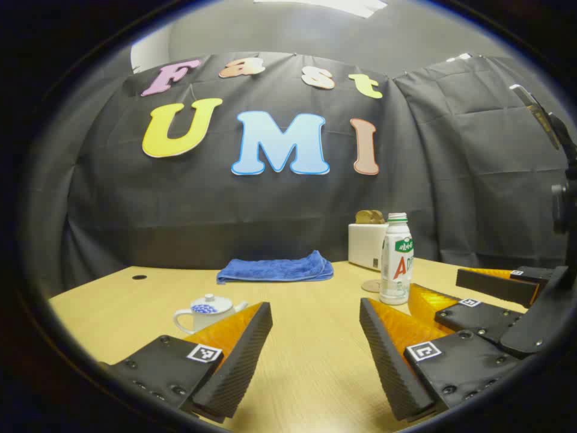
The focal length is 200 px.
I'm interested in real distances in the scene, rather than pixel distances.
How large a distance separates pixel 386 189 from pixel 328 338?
0.807 meters

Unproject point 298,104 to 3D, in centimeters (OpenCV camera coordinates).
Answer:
(2.8, -59.6, 75.7)

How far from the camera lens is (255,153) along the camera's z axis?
0.706 meters

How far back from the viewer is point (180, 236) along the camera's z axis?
65.2cm

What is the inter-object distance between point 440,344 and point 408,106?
1.347 m

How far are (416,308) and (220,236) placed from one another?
67.0 centimetres

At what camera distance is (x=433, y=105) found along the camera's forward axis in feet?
2.204

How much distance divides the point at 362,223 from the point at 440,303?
60.1cm

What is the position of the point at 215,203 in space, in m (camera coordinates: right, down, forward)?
(-0.272, -0.055, 0.675)

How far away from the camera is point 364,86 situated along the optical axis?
33.63 inches

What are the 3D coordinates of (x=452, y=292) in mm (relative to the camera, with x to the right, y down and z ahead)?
(384, 206, 295)

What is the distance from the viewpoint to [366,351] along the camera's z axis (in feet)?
0.611

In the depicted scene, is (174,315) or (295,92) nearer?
(174,315)

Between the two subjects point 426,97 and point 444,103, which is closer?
point 444,103

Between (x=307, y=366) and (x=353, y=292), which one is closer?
(x=307, y=366)

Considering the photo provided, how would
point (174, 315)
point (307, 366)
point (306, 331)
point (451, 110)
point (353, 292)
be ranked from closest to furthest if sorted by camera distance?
1. point (307, 366)
2. point (174, 315)
3. point (306, 331)
4. point (353, 292)
5. point (451, 110)

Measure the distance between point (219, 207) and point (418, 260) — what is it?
0.817 m

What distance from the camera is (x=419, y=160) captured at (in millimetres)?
797

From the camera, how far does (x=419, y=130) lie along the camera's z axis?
79.9 cm

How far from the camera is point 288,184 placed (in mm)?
724

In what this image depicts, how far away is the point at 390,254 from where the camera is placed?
0.305 meters

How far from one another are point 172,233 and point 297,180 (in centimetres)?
54.2

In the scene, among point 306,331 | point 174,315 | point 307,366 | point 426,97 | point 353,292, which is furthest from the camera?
point 426,97
